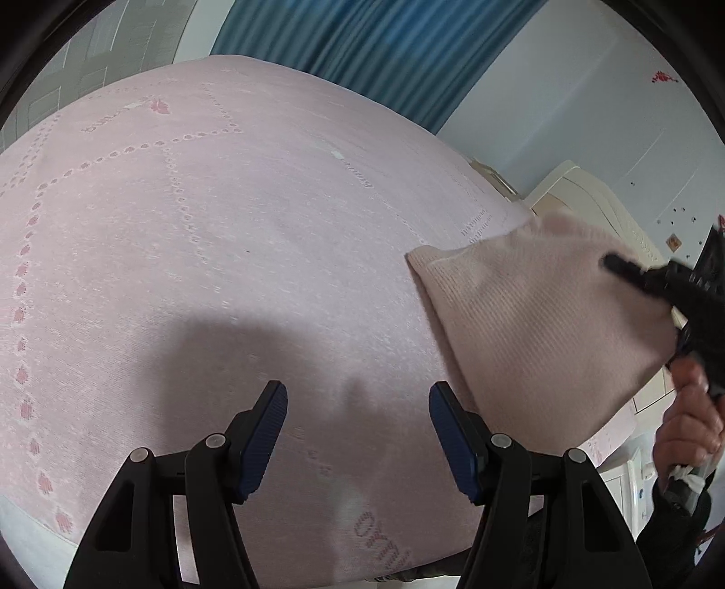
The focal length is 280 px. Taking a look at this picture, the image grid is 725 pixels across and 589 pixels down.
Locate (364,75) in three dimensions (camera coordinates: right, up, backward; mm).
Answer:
(38, 1699, -1444)

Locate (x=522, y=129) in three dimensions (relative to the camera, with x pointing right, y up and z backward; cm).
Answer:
(137.6, 156.1, -165.9)

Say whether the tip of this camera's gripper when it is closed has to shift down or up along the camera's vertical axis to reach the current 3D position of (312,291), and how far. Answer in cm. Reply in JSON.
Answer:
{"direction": "up", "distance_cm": 5.5}

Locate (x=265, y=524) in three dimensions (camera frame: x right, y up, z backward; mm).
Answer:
(-56, -126, -126)

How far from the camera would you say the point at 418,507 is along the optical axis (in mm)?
176

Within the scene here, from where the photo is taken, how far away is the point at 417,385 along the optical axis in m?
0.25

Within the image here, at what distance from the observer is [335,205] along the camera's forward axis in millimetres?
352

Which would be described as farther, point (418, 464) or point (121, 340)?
point (418, 464)

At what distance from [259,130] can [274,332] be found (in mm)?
406

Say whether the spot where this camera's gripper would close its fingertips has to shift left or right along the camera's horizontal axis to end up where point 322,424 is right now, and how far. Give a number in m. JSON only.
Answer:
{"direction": "left", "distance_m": 0.025}

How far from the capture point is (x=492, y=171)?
1.68 meters

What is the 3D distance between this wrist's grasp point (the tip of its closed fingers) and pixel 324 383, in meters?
0.08

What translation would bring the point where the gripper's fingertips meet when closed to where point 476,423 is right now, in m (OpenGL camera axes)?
(0.039, -0.002, 0.048)

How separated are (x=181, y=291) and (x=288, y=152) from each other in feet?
1.04

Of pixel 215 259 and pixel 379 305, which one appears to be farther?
pixel 379 305

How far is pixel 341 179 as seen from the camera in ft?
1.36

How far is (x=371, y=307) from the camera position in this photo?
0.892 ft

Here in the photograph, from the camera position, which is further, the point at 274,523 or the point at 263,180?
the point at 263,180

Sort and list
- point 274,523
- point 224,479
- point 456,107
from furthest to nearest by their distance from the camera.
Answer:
point 456,107 → point 274,523 → point 224,479

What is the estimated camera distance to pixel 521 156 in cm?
182.7

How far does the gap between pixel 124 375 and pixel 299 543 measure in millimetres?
155

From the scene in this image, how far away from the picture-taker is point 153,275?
178 millimetres

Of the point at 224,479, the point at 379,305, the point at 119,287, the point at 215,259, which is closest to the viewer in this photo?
the point at 224,479

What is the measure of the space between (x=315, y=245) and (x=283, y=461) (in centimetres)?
21.3

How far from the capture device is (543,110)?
4.834 feet

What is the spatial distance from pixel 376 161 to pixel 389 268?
359 millimetres

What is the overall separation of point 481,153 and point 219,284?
2445mm
